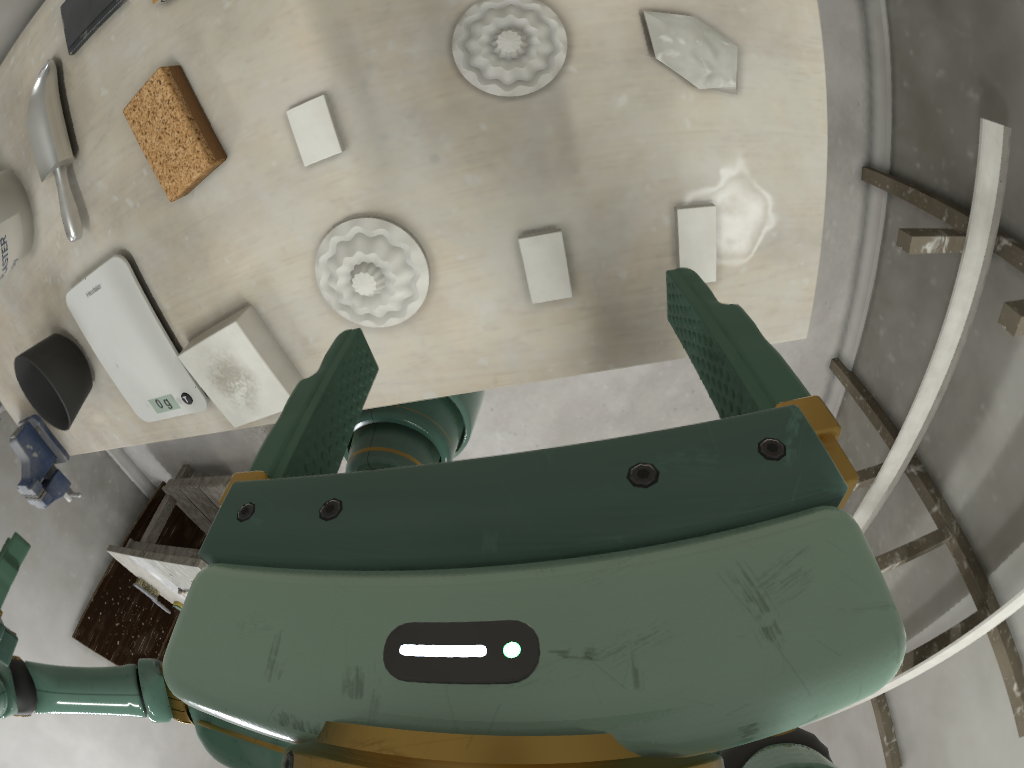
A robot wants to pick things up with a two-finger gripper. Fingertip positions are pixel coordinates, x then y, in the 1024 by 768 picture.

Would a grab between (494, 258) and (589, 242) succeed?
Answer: Yes

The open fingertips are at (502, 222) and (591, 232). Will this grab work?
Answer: No

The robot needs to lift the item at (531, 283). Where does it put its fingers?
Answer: [[512, 270], [579, 259]]

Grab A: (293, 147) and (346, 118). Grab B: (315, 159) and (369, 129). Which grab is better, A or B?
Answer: A

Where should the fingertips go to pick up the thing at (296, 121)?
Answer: [[287, 142], [349, 116]]

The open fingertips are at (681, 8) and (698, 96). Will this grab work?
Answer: Yes

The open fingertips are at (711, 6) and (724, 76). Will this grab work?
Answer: No

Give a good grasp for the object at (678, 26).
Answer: [[692, 5], [694, 102]]

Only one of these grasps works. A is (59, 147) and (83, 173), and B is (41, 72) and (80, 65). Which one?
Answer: A

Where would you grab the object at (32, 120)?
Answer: [[53, 185], [84, 154]]

